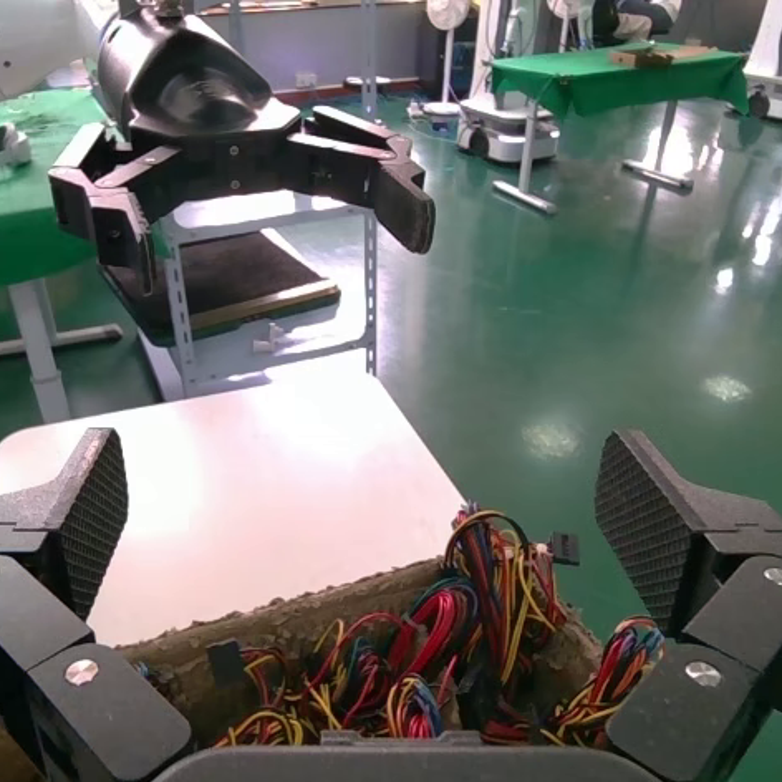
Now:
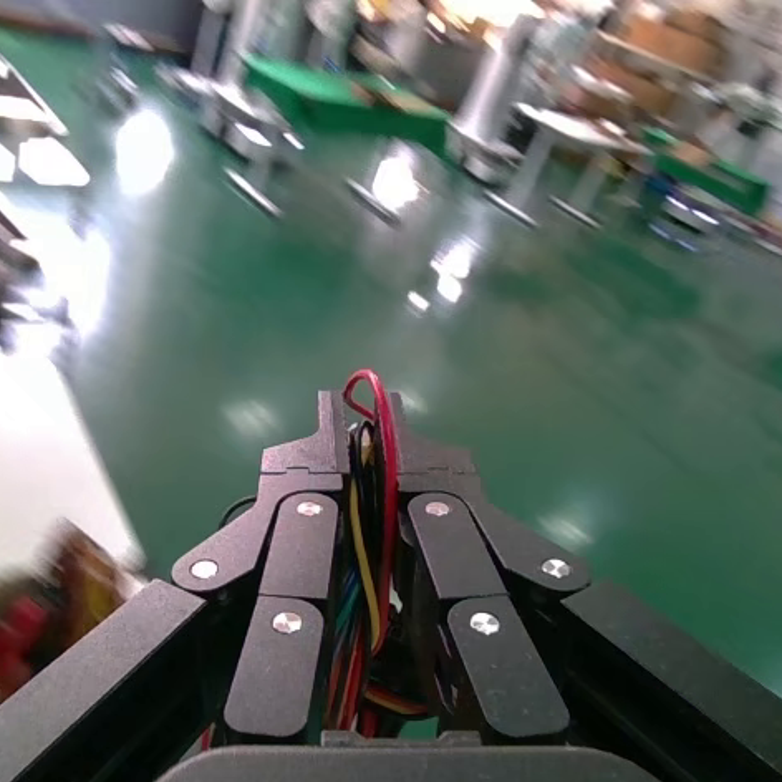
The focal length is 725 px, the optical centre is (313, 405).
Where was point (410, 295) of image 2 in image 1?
[718, 266]
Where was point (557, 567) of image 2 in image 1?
on the gripper
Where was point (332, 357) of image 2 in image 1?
[637, 348]
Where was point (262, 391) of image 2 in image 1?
[569, 397]
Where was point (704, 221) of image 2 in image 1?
out of view
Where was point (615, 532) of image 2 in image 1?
out of view
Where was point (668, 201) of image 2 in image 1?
out of view
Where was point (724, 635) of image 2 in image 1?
out of view
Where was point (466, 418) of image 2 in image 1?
out of view
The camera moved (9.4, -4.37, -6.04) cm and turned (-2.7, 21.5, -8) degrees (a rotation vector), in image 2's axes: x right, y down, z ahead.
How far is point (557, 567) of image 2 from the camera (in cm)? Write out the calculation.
Match in image 1: it moves with the camera, so can't triangulate
Estimated depth ≈ 9.9 cm
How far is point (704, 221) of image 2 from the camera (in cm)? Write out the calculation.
Match in image 1: out of view, so can't triangulate
Estimated depth ≈ 438.5 cm
